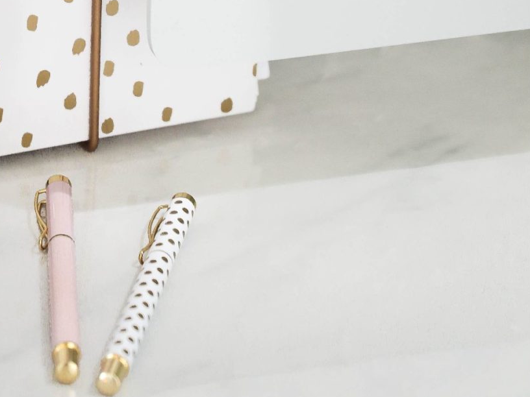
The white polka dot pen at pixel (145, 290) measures 0.5 inches across.
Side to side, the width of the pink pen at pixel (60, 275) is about 0.4 inches.
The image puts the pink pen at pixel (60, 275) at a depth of 39.5 inches.
